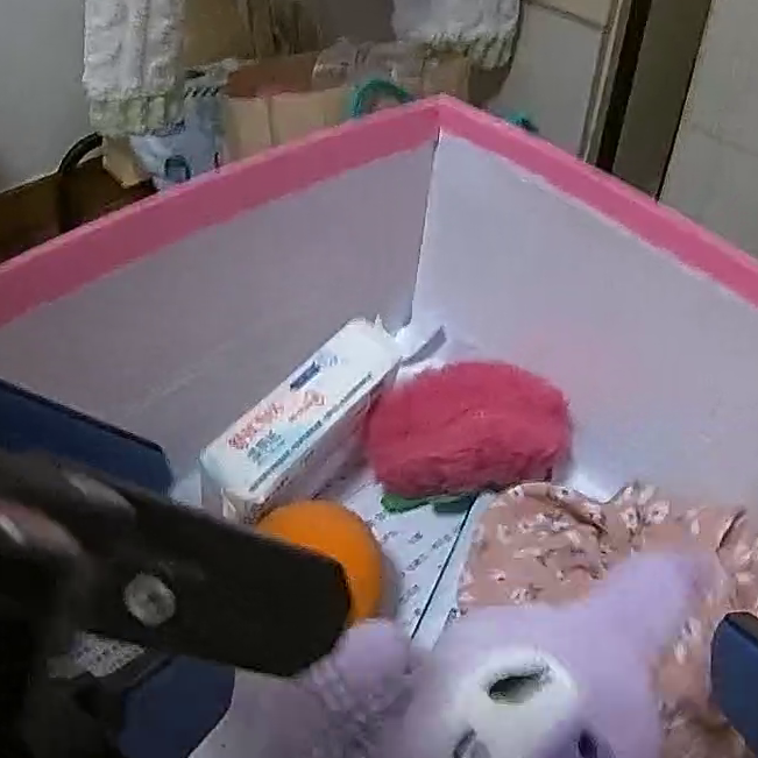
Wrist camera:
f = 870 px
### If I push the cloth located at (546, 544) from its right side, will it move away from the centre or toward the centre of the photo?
toward the centre

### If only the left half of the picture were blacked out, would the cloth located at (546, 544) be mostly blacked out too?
no

